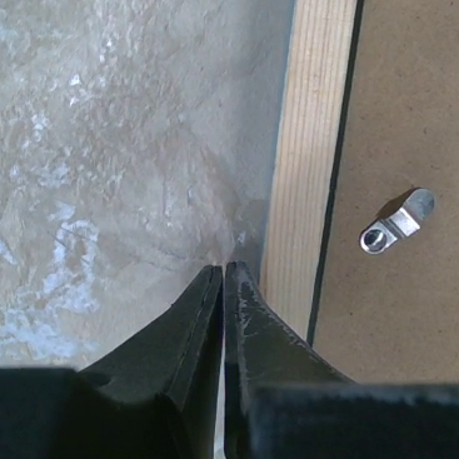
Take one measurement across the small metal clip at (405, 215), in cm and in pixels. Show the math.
Real size ≈ 2.3 cm
Opposite edges: (360, 243), (434, 198)
Size in the image = √((434 − 360)² + (243 − 198)²) = 87 px
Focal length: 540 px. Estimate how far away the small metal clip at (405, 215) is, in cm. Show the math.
Depth = focal length × real size ÷ size in the image = 540 × 2.3 ÷ 87 = 14.3 cm
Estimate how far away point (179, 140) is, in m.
0.153
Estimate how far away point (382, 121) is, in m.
0.141
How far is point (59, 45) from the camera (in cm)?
14.7
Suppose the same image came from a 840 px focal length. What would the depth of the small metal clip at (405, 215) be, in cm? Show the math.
Depth = focal length × real size ÷ size in the image = 840 × 2.3 ÷ 87 = 22.2 cm
